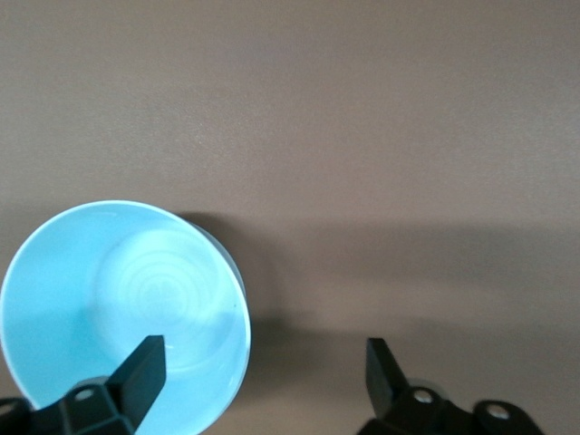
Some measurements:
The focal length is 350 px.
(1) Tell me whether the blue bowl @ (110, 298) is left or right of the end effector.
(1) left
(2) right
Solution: 1
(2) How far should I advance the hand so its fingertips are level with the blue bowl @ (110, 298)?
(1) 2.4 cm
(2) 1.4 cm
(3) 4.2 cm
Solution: 3
